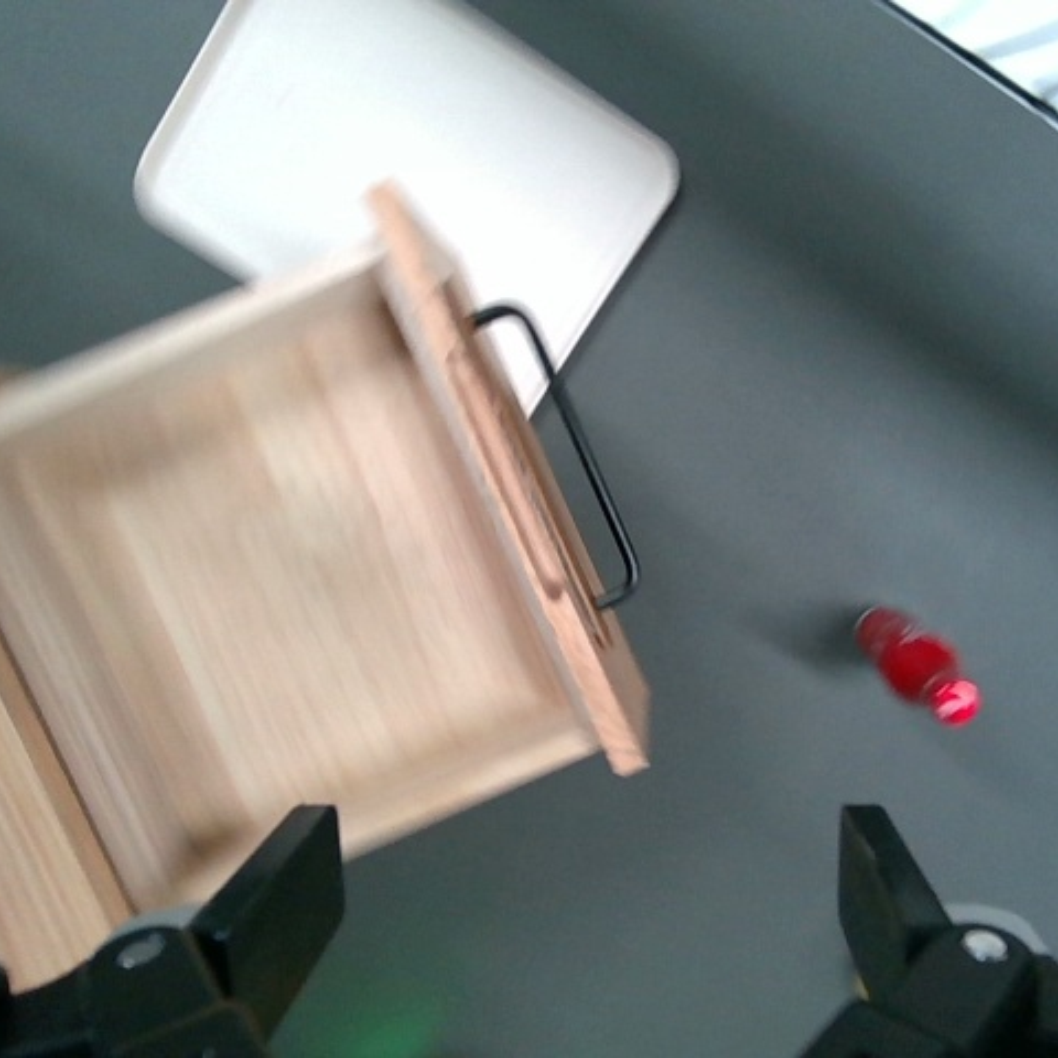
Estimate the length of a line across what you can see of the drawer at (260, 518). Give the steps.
Physical span ≈ 29.3 cm
Endpoints: (170, 319), (403, 833)
Apparent span = √((403 - 170)² + (833 - 319)²) = 564 px
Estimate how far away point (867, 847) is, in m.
0.121
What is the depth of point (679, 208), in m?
0.678
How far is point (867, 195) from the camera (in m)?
0.669
